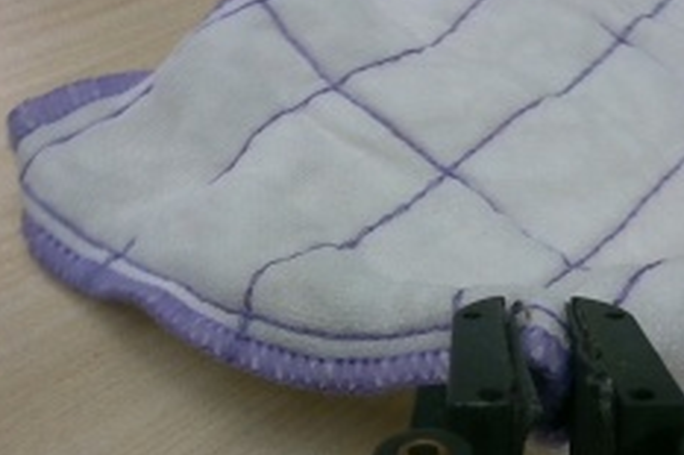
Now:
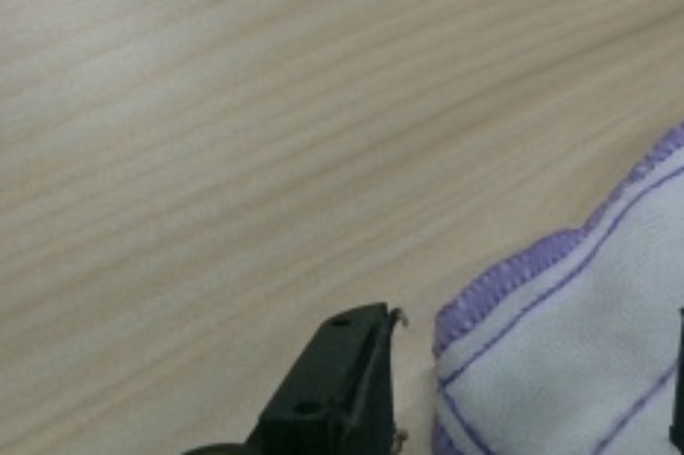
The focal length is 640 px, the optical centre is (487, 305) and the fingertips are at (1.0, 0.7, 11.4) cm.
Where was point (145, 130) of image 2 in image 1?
out of view
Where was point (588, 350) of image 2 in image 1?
[157, 146]
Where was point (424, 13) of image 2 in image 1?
out of view
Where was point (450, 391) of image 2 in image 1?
[26, 180]
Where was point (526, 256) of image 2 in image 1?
[95, 83]
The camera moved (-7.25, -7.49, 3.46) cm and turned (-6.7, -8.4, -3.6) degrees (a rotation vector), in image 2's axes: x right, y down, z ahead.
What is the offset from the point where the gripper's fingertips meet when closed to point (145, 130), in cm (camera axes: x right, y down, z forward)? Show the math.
In image 1: out of view, so can't triangulate
Depth by eye ~ 14.9 cm
Right of the camera = (x - centre x) * depth / focal length = (145 - 487) * 14.9 / 640 = -8.0 cm
Down from the camera = (y - centre y) * depth / focal length = (130 - 305) * 14.9 / 640 = -4.1 cm
From the fingertips = (right, down, depth) - fingertips = (-8.0, -4.1, 14.9) - (1.0, 0.7, 11.4) = (-9.0, -4.8, 3.5) cm
Would closing now pinch that exact spot? no
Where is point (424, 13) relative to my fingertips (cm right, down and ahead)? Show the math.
In image 1: out of view, so can't triangulate
Depth by eye ~ 17.4 cm
Right of the camera = (x - centre x) * depth / focal length = (424 - 487) * 17.4 / 640 = -1.7 cm
Down from the camera = (y - centre y) * depth / focal length = (13 - 305) * 17.4 / 640 = -7.9 cm
From the fingertips = (right, down, depth) - fingertips = (-1.7, -7.9, 17.4) - (1.0, 0.7, 11.4) = (-2.7, -8.6, 6.0) cm
Would closing now pinch that exact spot? no
